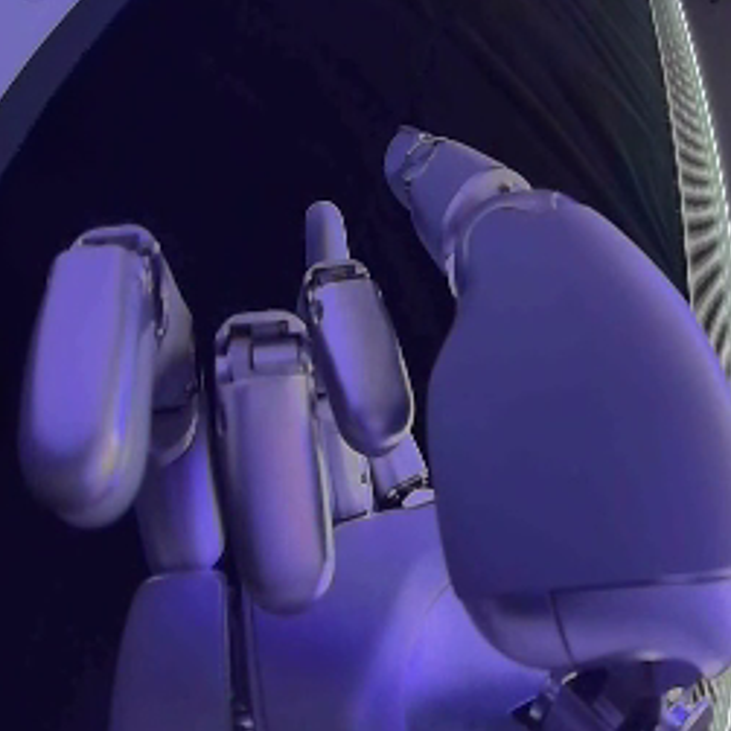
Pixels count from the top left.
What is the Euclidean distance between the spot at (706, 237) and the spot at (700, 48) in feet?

Roughly 4.0 feet in a straight line.

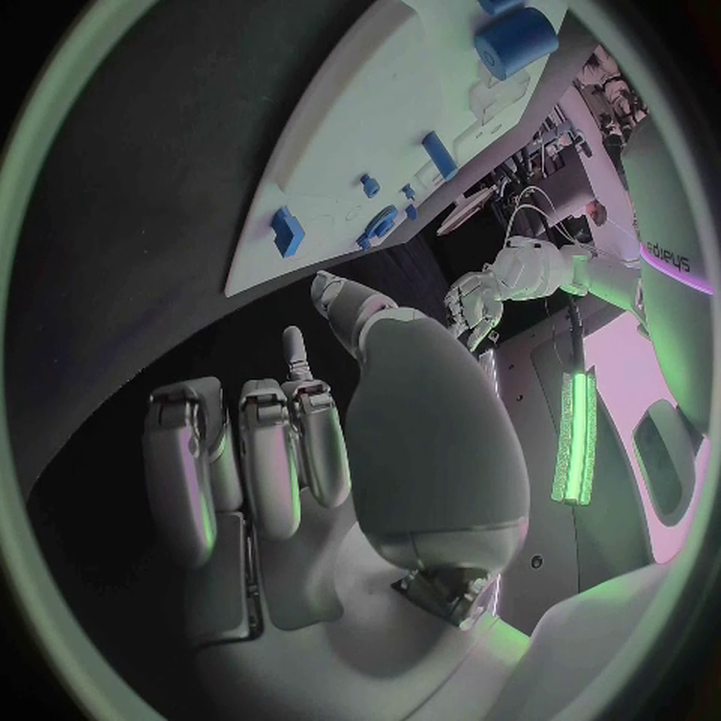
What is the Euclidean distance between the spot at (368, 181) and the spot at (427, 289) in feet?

Roughly 6.1 feet in a straight line.

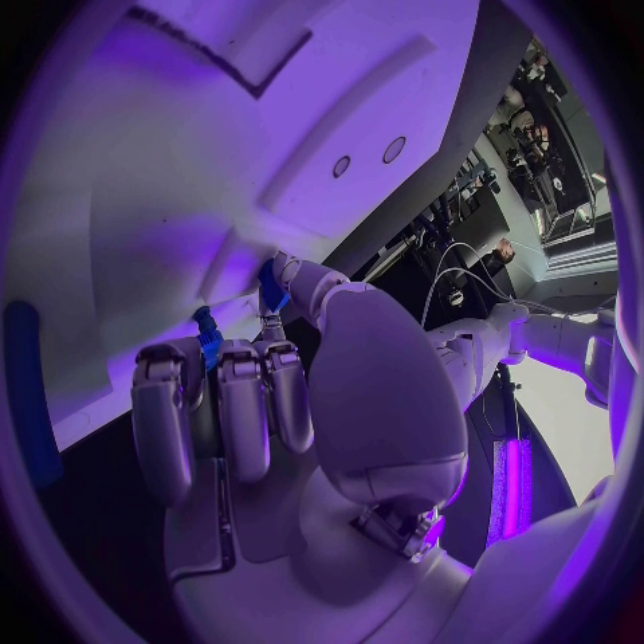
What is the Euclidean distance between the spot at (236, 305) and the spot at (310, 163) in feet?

Roughly 0.4 feet in a straight line.

